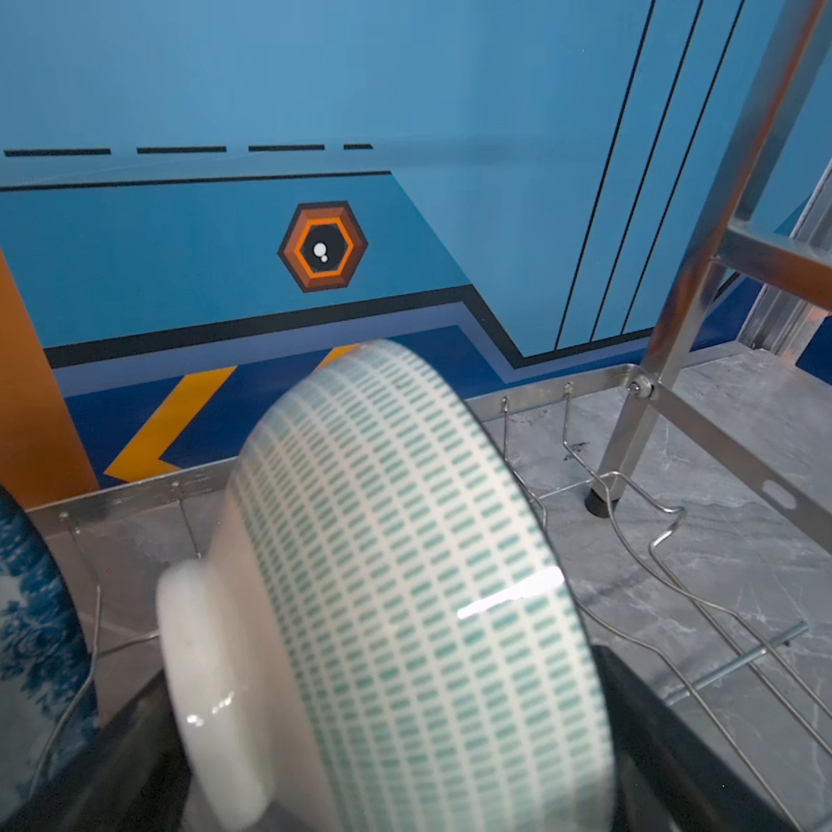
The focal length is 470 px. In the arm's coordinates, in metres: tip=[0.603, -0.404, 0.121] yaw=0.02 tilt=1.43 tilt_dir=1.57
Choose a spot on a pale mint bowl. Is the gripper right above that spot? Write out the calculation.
Pale mint bowl: pixel (394, 577)
Spot straight below the gripper: (398, 672)
Gap right in the image ≈ -0.004 m
Gap up in the image ≈ -0.010 m (measured in the arm's xy plane; from this camera angle, the point appears above the landing spot)
Image right, in the arm's axes = (cos(yaw), sin(yaw)) = (cos(0.02), sin(0.02)) = (1.000, 0.020)
Image up, in the arm's axes = (-sin(yaw), cos(yaw)) = (-0.020, 1.000)
Move = gap right × image right + gap up × image up = -0.004 × (1.000, 0.020) + (-0.010) × (-0.020, 1.000) = (-0.004, -0.010) m
New position = tip + move = (0.603, -0.404) + (-0.004, -0.010) = (0.599, -0.414) m
Distance to move = √((-0.004)² + (-0.010)²) = 0.011 m
Lined up (within 0.02 m)? 0.011 < 0.02, so yes
